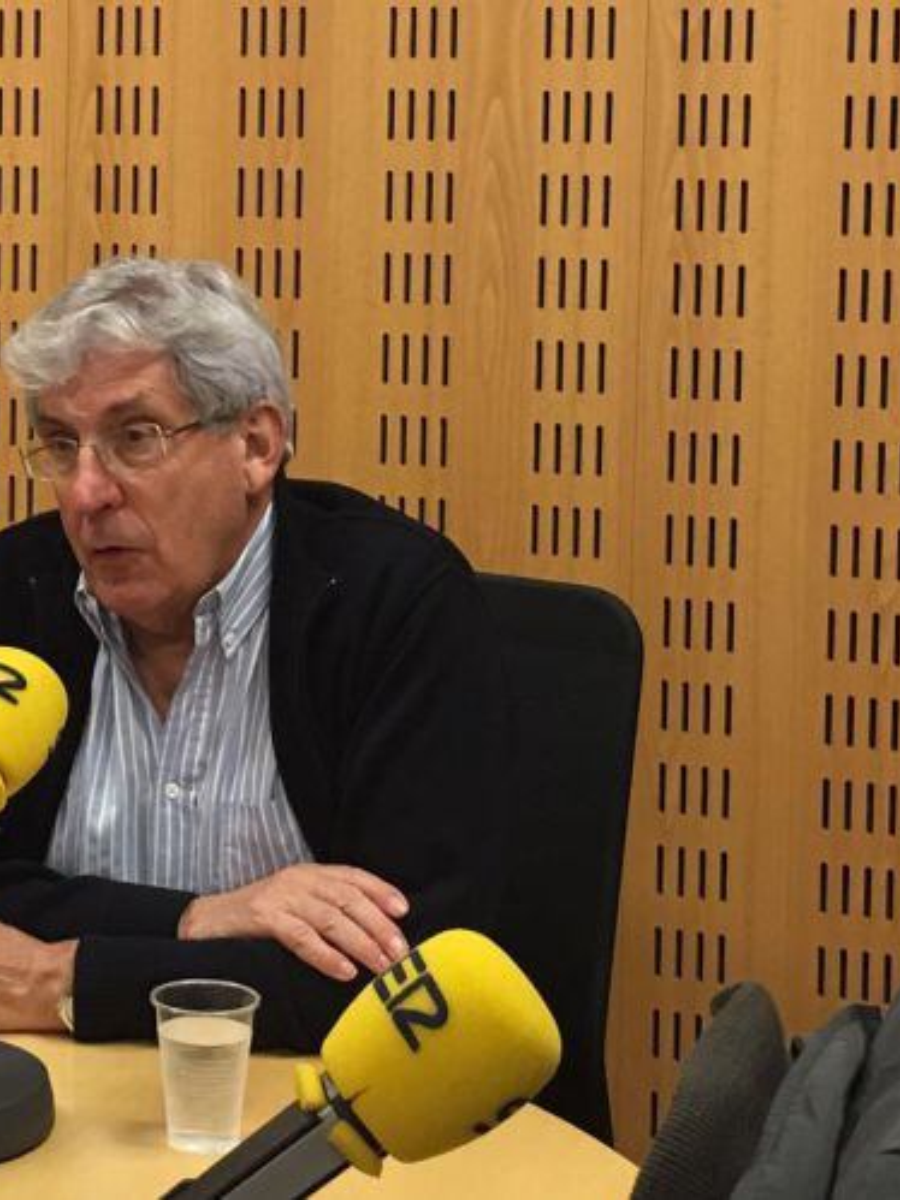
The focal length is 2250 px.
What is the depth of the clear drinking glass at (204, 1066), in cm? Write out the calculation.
Opposite edges: (204, 979), (204, 1155)
Actual size ~ 14.5 cm
Size in the image = 1155 - 979 = 176 px
Distance from the camera = focal length * actual size / size in the image = 2250 * 14.5 / 176 = 185.4 cm
